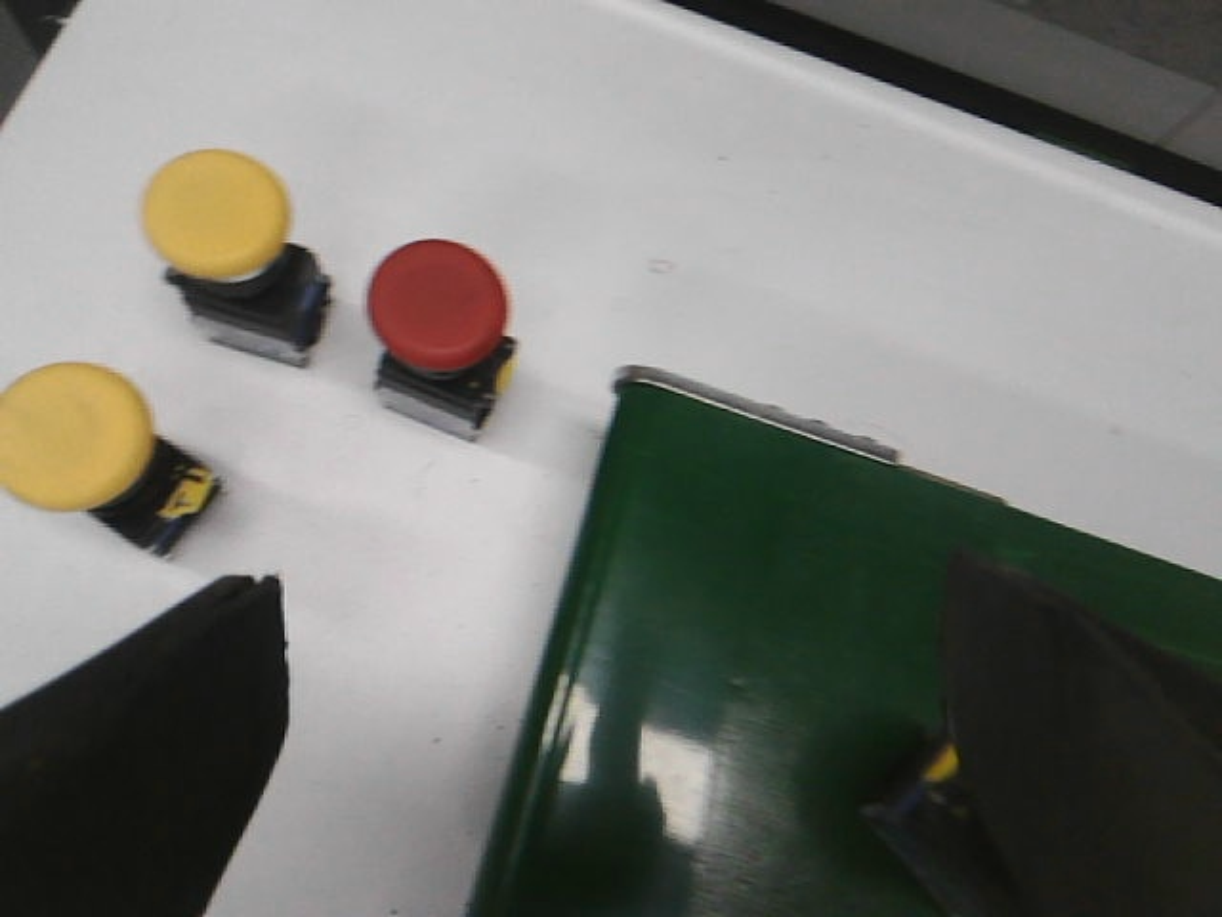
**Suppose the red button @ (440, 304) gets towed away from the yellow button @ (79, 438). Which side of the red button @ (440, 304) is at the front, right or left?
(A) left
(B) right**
B

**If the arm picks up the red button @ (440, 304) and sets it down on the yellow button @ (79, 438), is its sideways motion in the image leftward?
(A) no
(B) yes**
B

